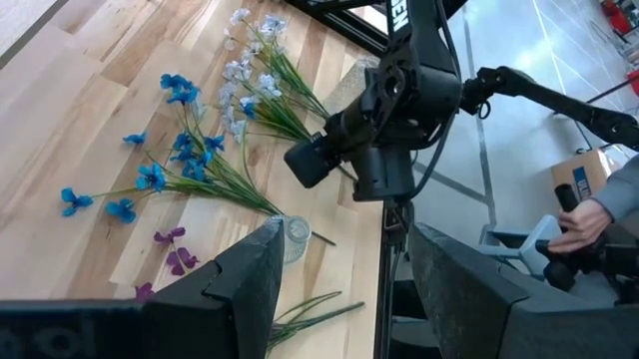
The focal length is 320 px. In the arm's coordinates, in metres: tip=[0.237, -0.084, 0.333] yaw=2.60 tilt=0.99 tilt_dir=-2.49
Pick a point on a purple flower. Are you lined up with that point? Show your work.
Purple flower: at (190, 259)
Spot straight below the gripper: (185, 331)
Gap right in the image ≈ -0.012 m
Gap up in the image ≈ 0.077 m
Image right, in the arm's axes = (cos(yaw), sin(yaw)) = (cos(2.60), sin(2.60)) = (-0.857, 0.516)
Image up, in the arm's axes = (-sin(yaw), cos(yaw)) = (-0.516, -0.857)
Move = gap right × image right + gap up × image up = -0.012 × (-0.857, 0.516) + 0.077 × (-0.516, -0.857) = (-0.029, -0.072) m
Target = tip + move = (0.237, -0.084) + (-0.029, -0.072) = (0.208, -0.156) m
Length of the move = √((-0.029)² + (-0.072)²) = 0.078 m
Lined up (within 0.02 m)? 0.078 ≥ 0.02, so no
